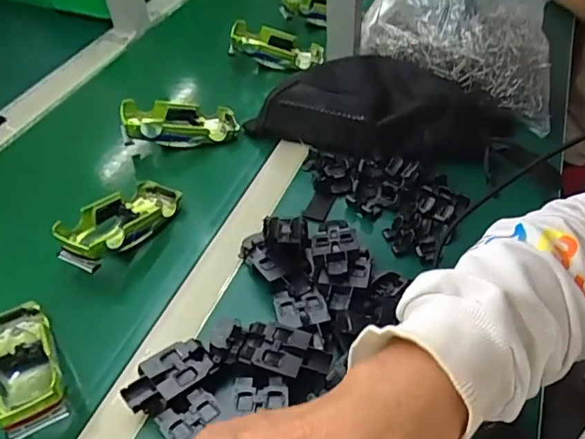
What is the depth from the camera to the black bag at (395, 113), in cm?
63.4
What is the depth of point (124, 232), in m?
0.508
